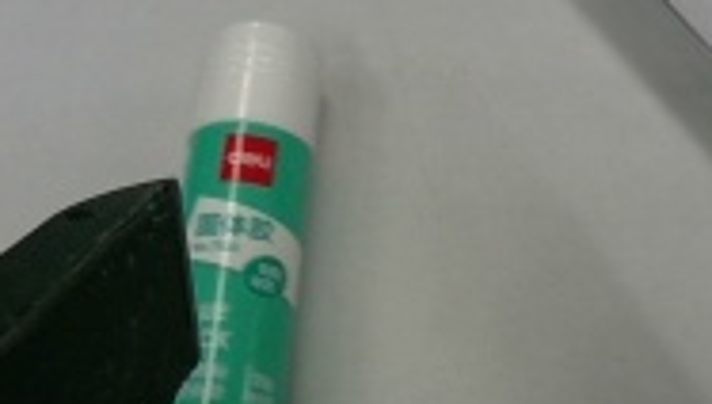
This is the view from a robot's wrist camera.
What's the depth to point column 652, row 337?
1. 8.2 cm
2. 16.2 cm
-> 2
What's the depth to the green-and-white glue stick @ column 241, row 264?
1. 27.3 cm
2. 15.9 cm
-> 2
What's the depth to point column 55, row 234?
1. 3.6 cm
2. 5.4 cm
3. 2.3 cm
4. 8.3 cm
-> 4
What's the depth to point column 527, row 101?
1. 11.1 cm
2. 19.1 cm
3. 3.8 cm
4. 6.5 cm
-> 2
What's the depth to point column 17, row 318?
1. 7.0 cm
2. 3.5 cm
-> 1
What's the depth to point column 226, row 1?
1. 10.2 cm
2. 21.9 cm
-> 2
